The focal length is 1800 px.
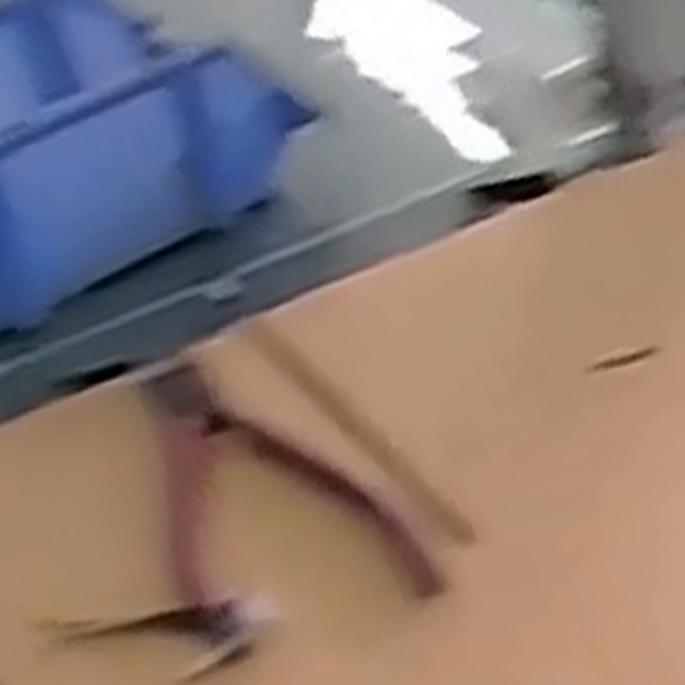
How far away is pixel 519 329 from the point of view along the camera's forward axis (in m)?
0.592

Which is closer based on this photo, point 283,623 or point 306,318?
point 283,623

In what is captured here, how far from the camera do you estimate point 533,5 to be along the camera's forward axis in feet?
3.512

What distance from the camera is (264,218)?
73.3cm

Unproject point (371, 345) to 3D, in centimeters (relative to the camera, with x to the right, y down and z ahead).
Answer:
(1.0, 0.1, 60.9)

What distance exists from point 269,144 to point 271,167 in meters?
0.011

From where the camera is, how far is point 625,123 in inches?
28.84

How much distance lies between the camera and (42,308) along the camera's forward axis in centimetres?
69.2

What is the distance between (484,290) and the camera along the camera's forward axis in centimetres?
60.9

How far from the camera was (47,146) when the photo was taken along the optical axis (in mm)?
668

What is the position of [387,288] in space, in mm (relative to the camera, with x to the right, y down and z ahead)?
(16, -19, 634)

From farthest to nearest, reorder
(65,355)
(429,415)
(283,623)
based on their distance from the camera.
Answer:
1. (65,355)
2. (429,415)
3. (283,623)

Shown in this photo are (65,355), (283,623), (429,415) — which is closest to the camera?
(283,623)

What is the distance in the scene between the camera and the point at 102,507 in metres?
0.554

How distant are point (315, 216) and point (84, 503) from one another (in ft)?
0.666

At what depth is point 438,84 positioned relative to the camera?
1119mm

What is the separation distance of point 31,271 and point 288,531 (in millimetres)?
210

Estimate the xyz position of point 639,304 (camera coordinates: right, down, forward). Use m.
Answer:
(0.097, -0.012, 0.584)

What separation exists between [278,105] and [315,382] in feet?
0.485

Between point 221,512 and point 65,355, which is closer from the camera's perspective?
point 221,512

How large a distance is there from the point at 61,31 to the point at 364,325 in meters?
0.219

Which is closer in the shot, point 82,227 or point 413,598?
point 413,598

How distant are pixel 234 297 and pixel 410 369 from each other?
101mm
